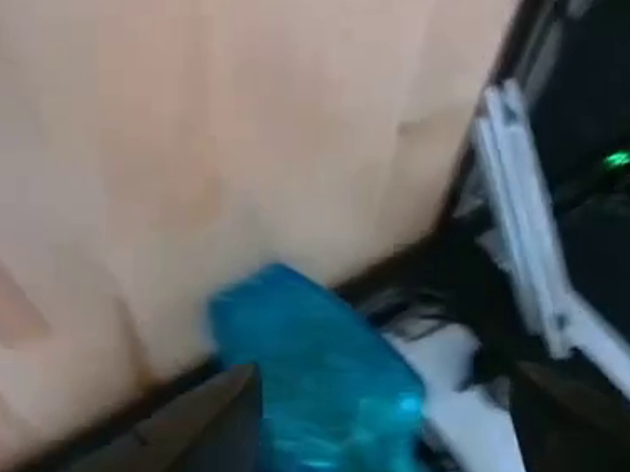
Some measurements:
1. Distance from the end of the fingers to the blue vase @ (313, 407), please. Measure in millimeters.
About 116 mm
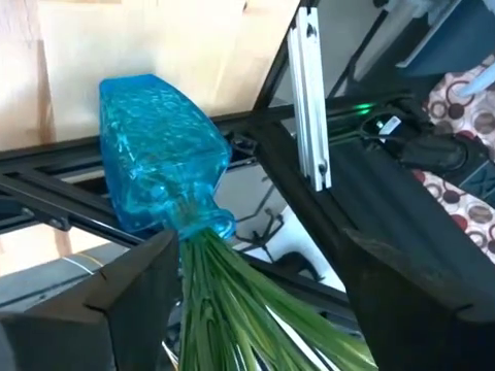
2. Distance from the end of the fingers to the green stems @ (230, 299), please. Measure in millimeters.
About 50 mm
